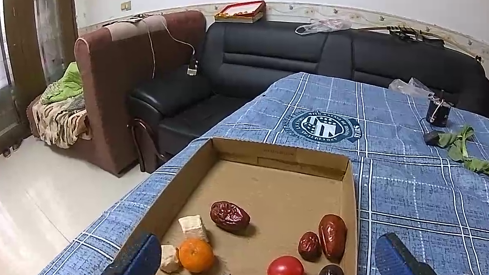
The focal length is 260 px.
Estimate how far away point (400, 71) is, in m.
1.20
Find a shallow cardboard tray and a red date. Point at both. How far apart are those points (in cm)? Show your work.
Shallow cardboard tray: pixel (287, 188), depth ≈ 33.9 cm
Red date: pixel (226, 215), depth ≈ 26.4 cm
Offset across the image ≈ 7.1 cm
Depth offset = 33.9 - 26.4 = 7.5 cm
Distance = sqrt(offset across the image^2 + depth offset^2) = sqrt(7.1^2 + 7.5^2) = 10.3 cm
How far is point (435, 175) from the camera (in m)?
0.37
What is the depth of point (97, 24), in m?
2.19
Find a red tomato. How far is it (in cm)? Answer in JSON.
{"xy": [285, 270], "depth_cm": 20.9}
